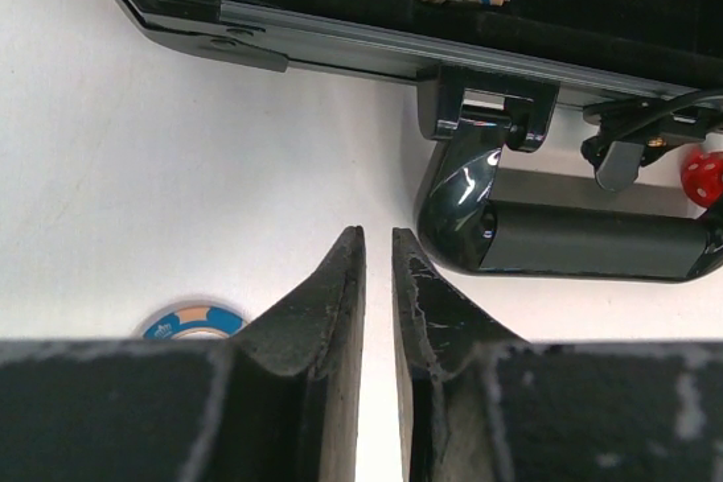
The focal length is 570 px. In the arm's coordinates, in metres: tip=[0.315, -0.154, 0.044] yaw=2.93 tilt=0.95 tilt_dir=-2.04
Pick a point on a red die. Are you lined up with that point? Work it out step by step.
Red die: at (709, 173)
Going straight down, the gripper lands at: (340, 229)
Offset right in the image ≈ 0.147 m
Offset up in the image ≈ 0.018 m
Image right, in the arm's axes = (cos(yaw), sin(yaw)) = (cos(2.93), sin(2.93)) = (-0.978, 0.210)
Image up, in the arm's axes = (-sin(yaw), cos(yaw)) = (-0.210, -0.978)
Move = offset right × image right + offset up × image up = 0.147 × (-0.978, 0.210) + 0.018 × (-0.210, -0.978) = (-0.148, 0.013) m
Goal = tip + move = (0.315, -0.154) + (-0.148, 0.013) = (0.167, -0.141) m
Length of the move = √((-0.148)² + 0.013²) = 0.149 m
Lined up (within 0.02 m)? 0.149 ≥ 0.02, so no
